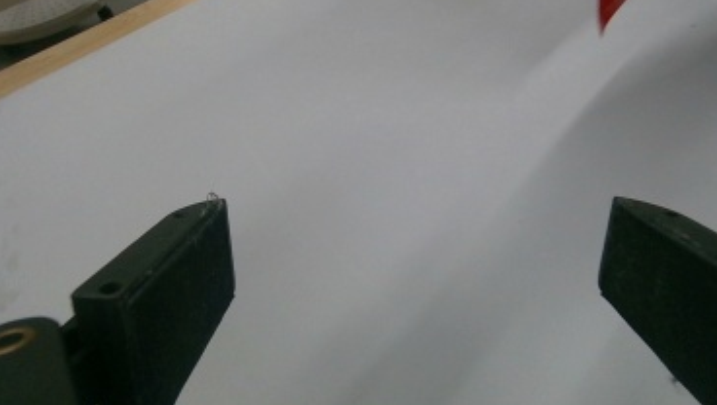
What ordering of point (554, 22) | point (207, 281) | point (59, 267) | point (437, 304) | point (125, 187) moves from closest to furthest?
point (207, 281) → point (437, 304) → point (59, 267) → point (125, 187) → point (554, 22)

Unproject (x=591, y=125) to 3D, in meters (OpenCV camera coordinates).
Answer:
(0.127, -0.042, 0.225)

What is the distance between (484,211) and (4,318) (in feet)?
0.766

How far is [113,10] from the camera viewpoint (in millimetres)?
1638

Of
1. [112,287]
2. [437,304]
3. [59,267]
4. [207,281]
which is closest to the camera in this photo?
[112,287]

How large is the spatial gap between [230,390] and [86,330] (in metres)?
0.122

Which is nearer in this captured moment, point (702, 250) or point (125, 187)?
point (702, 250)

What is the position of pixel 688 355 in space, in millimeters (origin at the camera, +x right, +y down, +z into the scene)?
(59, 27, 74)

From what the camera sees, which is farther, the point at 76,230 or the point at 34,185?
the point at 34,185

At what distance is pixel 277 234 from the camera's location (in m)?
0.212

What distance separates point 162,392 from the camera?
0.236 ft

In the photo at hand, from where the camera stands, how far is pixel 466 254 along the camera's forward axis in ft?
0.628

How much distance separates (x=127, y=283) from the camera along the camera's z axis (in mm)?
65

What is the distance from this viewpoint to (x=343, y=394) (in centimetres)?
16.5

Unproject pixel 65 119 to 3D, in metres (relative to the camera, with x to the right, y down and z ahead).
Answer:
(-0.199, -0.056, 0.290)

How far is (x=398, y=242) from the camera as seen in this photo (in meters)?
0.200

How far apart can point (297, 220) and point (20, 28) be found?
5.652 ft

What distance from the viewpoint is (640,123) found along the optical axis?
22.2 centimetres

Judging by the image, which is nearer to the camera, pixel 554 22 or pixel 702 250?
pixel 702 250

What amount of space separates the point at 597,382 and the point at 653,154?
0.402 feet

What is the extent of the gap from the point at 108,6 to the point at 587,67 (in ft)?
6.146

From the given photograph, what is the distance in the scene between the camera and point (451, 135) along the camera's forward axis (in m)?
0.235
